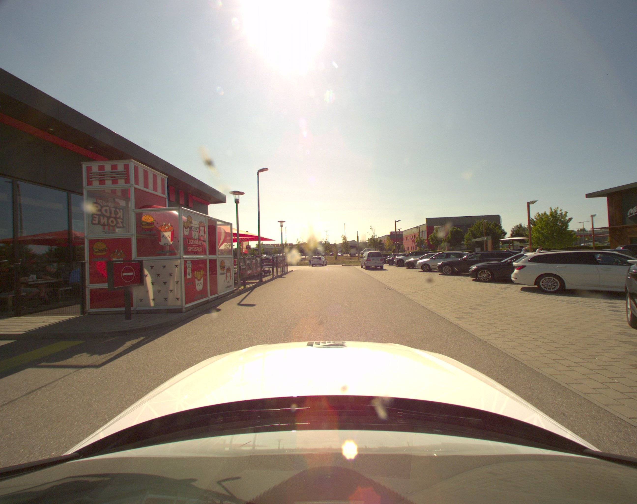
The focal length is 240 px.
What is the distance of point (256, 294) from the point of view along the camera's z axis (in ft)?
28.8

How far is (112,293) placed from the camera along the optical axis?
233 inches

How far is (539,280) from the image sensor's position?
838cm

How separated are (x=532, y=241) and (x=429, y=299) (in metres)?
21.7

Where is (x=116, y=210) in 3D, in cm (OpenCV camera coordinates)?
(-590, -113, 681)

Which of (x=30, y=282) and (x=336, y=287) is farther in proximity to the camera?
(x=336, y=287)

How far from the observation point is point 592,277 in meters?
7.51

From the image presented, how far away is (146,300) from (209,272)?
168cm

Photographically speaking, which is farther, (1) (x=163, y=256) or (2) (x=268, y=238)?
(2) (x=268, y=238)

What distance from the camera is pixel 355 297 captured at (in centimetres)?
813

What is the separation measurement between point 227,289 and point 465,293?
27.9ft

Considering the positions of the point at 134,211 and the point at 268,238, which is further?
the point at 268,238

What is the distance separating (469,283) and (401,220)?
24184 mm

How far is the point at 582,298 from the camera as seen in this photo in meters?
7.17

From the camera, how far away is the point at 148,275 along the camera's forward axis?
19.3 feet

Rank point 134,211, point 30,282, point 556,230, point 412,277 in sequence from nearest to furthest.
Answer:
point 134,211
point 30,282
point 412,277
point 556,230

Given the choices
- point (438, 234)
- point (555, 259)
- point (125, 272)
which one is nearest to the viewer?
point (125, 272)

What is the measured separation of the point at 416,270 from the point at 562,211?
14746mm

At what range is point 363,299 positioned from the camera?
775 centimetres

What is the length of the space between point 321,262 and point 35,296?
27.3 meters

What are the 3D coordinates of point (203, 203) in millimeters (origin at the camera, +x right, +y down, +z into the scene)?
(-9767, -3793, 19485)

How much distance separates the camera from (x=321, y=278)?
1447 cm

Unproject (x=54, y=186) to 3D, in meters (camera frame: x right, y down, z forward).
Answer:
(-10.09, -2.35, 8.96)
